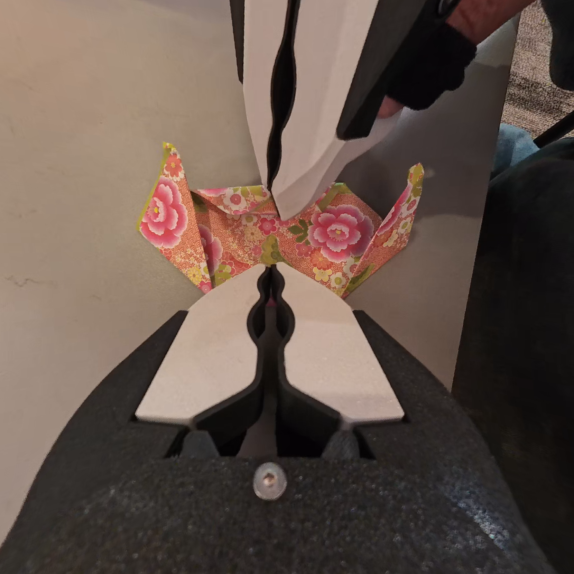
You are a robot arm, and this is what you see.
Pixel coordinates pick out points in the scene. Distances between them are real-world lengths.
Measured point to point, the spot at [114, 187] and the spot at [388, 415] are 16.4 centimeters apart.
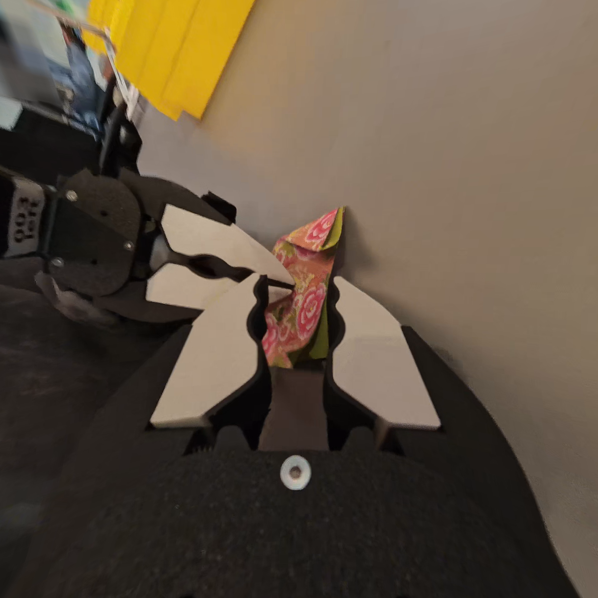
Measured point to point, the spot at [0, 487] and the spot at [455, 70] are 33.6 centimeters apart.
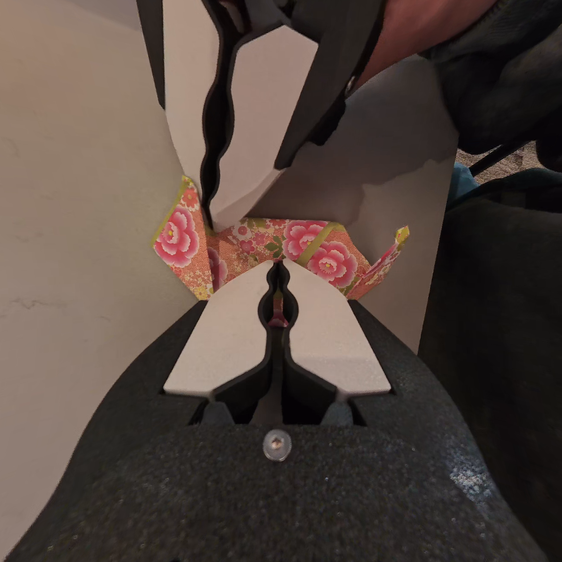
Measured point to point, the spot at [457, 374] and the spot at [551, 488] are 5.9 centimeters apart.
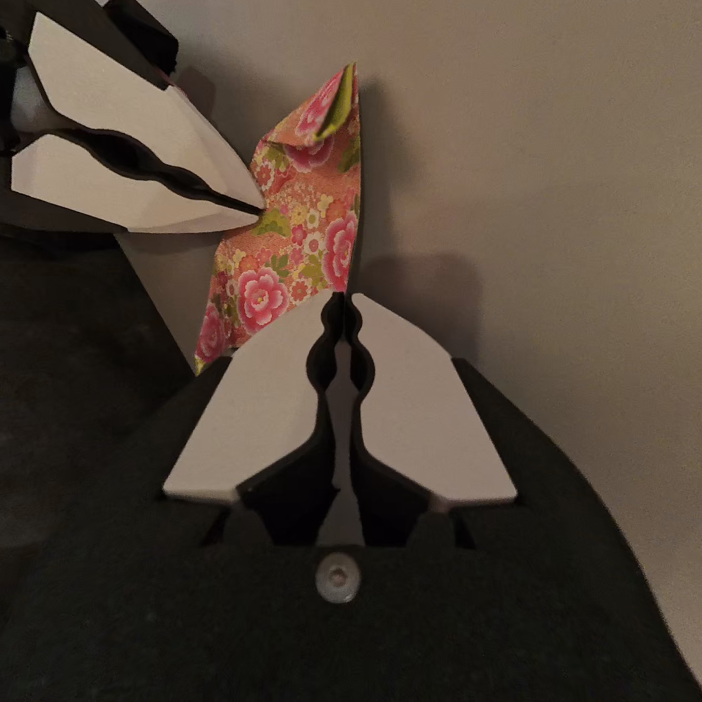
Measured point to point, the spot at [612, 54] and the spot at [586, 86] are 0.9 centimeters apart.
